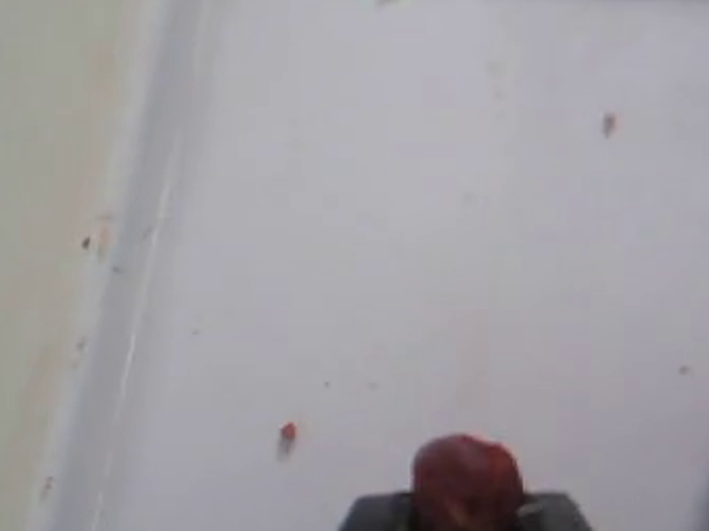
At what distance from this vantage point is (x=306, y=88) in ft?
0.812

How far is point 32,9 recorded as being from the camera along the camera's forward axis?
273 mm

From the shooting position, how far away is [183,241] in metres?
0.247

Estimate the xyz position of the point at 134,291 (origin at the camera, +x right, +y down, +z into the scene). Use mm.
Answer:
(-50, 6, 244)

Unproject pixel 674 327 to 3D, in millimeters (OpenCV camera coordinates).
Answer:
(69, 13, 216)

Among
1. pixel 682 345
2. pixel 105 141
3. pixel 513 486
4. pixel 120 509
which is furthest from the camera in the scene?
pixel 105 141

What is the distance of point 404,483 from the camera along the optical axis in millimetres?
223

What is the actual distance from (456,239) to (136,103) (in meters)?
0.083

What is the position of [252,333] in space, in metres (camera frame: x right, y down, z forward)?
(-0.023, 0.016, 0.238)

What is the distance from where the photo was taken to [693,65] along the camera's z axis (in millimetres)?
226

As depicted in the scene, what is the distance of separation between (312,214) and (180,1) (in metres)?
0.062

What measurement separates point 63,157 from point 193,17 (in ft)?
0.154

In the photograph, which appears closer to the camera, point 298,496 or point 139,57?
point 298,496

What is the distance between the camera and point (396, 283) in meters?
0.233

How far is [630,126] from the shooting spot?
22.7cm

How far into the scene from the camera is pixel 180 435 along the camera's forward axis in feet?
0.779

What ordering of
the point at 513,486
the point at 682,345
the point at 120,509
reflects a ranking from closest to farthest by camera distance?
1. the point at 513,486
2. the point at 682,345
3. the point at 120,509

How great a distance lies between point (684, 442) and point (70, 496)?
13.5cm

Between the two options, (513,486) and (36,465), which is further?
(36,465)

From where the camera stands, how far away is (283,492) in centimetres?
22.9

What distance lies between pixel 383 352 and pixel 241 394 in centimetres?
3.4

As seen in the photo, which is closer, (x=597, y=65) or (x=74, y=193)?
(x=597, y=65)

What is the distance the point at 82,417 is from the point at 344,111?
0.092m
